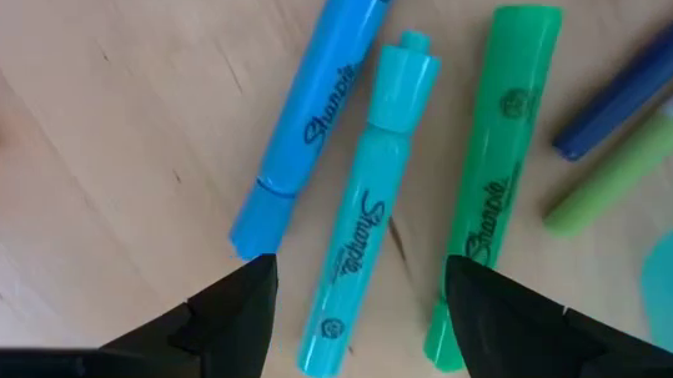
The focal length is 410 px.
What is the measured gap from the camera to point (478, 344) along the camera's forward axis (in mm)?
87

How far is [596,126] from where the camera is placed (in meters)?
0.124

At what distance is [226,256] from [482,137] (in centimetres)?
10.0

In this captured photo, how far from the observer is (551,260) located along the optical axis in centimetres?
14.5

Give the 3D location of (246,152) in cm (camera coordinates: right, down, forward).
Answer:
(-3.2, -1.3, 14.2)

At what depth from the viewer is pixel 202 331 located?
6.3 cm

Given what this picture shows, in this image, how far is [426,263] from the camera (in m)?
0.148

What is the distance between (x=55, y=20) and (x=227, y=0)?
0.061 m

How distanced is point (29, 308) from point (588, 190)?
0.221 metres

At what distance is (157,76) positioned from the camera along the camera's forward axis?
0.138 metres

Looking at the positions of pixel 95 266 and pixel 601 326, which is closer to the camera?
pixel 601 326

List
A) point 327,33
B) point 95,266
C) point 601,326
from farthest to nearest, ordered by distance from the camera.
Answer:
point 95,266, point 327,33, point 601,326

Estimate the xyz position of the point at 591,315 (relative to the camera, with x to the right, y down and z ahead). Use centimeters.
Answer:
(9.4, 4.7, 14.9)

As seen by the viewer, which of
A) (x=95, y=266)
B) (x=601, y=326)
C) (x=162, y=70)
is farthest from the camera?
(x=95, y=266)

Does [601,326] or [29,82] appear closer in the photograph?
[601,326]

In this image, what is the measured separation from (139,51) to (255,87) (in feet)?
0.136

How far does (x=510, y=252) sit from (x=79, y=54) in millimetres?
166

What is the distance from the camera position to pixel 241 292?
0.257ft

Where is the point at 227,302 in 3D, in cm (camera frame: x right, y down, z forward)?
(-2.0, 2.1, 7.4)

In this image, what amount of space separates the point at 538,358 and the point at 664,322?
0.390ft

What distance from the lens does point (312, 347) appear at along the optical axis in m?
0.143

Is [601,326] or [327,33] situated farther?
[327,33]

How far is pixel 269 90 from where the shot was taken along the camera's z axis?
0.136m
